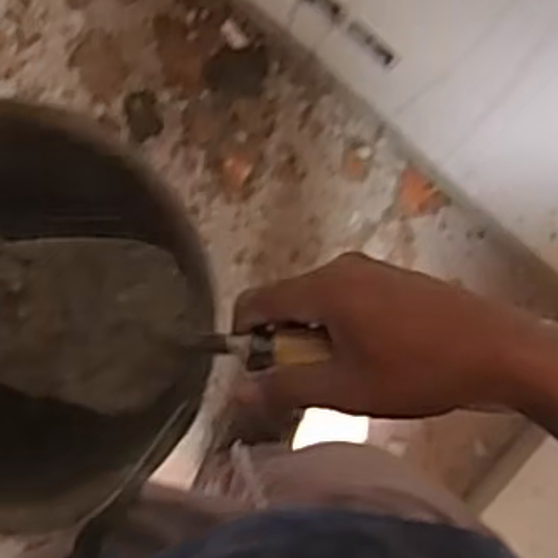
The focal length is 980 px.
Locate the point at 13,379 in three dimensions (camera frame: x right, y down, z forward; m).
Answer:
(-0.133, 0.050, 0.480)

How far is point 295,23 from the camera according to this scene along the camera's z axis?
4.491 feet

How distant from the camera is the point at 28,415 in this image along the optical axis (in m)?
0.685

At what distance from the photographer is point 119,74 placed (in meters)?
1.470

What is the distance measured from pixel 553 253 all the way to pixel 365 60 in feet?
1.225

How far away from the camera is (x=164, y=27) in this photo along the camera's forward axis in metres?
1.463

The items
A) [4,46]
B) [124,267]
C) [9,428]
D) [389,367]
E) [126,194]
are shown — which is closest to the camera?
[389,367]

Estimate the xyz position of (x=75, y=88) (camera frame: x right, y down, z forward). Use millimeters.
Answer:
(-307, -289, 1463)

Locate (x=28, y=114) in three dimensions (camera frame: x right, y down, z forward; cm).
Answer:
(-14.8, -9.8, 57.0)

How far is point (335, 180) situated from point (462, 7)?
533 mm

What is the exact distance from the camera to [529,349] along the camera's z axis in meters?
0.434

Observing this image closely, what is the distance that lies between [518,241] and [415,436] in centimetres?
32.8

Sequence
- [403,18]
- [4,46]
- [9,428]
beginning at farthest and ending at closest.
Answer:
[4,46] → [403,18] → [9,428]

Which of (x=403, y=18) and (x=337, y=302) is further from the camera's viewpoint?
(x=403, y=18)

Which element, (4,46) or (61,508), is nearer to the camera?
(61,508)

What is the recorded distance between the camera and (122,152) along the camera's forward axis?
58.2 cm

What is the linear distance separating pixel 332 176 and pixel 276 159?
9.0 cm

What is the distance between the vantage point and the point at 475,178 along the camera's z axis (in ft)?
4.523

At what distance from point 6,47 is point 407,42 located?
628 mm

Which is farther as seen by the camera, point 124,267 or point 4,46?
point 4,46

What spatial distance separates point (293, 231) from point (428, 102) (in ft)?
1.111

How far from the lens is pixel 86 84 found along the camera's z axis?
4.806 feet

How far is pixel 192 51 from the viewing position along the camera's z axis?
57.83 inches
